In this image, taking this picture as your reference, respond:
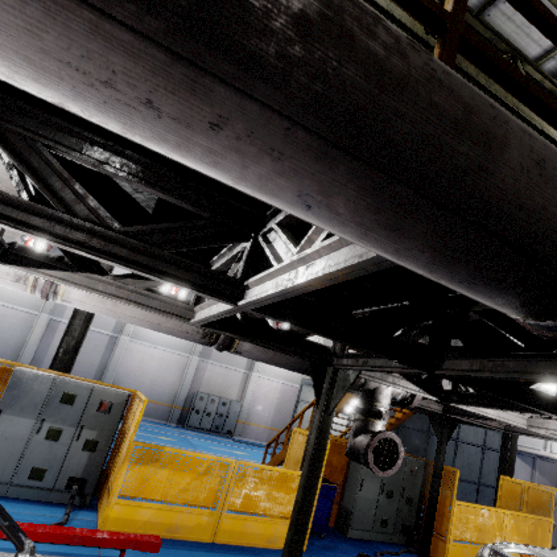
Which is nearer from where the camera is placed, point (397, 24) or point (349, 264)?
point (349, 264)

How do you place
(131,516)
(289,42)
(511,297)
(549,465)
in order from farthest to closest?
(549,465), (131,516), (511,297), (289,42)

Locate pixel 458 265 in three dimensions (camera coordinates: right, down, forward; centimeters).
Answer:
(48, -3, 106)

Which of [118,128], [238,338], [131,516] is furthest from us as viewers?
[131,516]

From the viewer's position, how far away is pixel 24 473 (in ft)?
27.5

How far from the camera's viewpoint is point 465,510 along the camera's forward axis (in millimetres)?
10315

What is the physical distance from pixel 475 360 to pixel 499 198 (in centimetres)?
296

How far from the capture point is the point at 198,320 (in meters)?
4.64

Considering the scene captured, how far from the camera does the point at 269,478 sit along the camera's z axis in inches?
342

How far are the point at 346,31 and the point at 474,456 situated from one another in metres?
25.0

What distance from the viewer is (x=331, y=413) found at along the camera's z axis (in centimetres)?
547

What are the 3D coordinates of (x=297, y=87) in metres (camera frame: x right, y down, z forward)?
(0.04, -0.35, 0.79)

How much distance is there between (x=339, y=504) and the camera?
1125 centimetres

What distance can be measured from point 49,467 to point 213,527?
129 inches

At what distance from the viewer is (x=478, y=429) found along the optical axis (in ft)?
71.0

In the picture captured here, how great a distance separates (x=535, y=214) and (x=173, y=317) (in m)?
4.52

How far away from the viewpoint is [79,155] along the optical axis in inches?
121

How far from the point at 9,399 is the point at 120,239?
280 inches

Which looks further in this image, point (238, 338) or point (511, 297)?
point (238, 338)

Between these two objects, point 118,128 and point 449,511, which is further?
point 449,511

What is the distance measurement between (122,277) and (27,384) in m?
5.13

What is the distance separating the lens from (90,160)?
308 cm

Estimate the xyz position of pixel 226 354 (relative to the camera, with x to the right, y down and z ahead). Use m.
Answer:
(-3.11, 4.83, 27.21)
